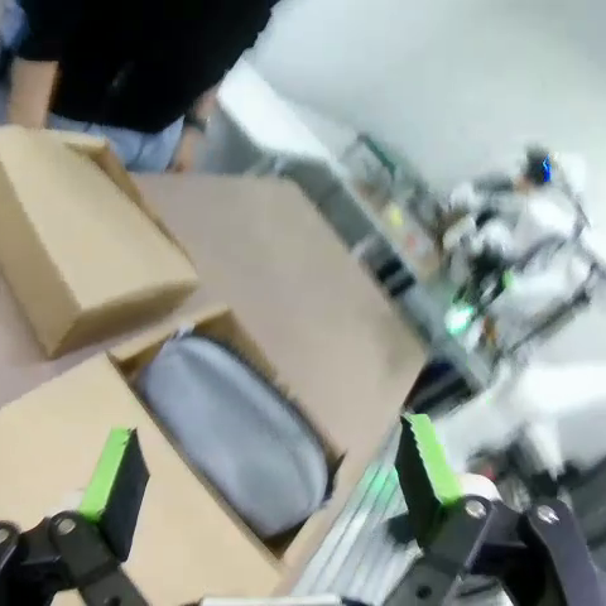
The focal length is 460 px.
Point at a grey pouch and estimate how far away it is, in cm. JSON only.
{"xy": [240, 432], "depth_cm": 39.6}
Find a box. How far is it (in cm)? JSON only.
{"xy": [91, 264], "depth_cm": 40.1}
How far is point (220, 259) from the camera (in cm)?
72.5
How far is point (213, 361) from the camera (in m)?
0.397
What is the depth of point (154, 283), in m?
0.446
